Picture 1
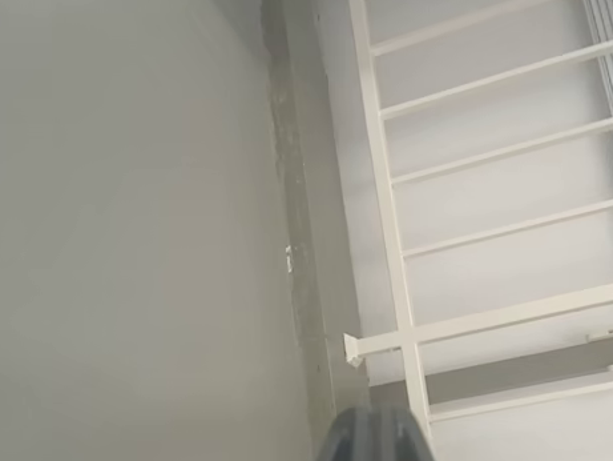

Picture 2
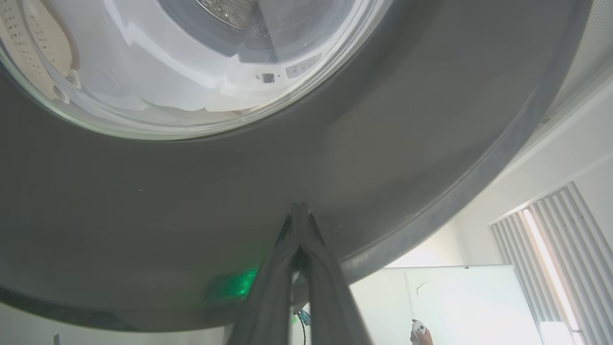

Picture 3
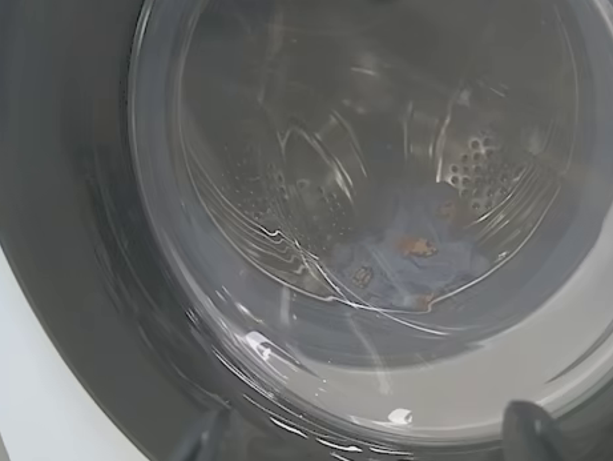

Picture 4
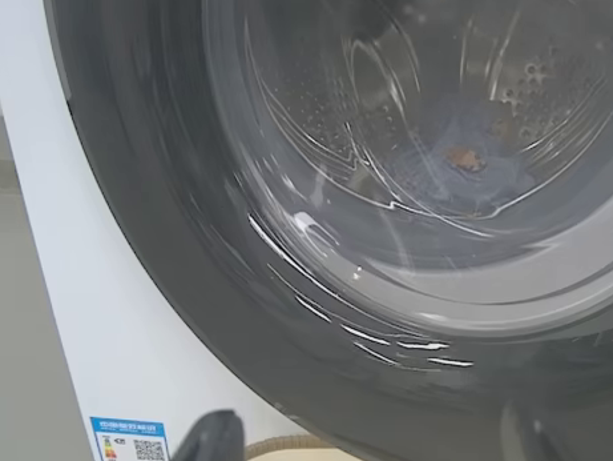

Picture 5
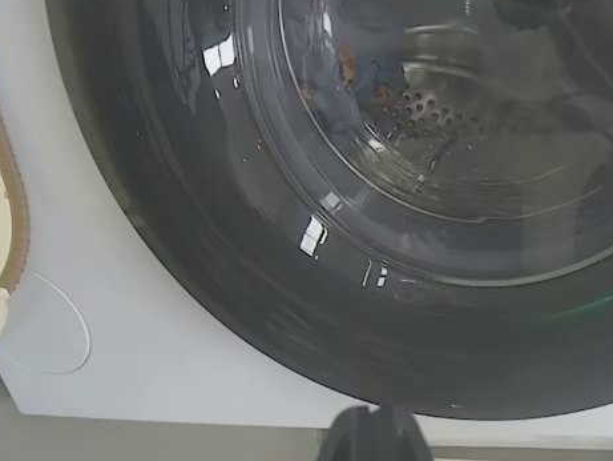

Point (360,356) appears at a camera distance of 0.42 meters.
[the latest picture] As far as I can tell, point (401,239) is 0.43 meters from the camera.
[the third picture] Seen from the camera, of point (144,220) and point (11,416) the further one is point (11,416).
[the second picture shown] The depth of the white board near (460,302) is 1.24 meters.
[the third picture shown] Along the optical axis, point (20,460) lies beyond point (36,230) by 0.10 meters.
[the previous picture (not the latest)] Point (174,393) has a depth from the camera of 0.54 meters.
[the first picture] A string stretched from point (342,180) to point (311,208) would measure 0.16 meters.
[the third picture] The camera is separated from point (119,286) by 0.41 meters.
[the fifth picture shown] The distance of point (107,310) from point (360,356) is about 0.20 meters.
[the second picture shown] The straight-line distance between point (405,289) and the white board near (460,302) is 0.29 meters.
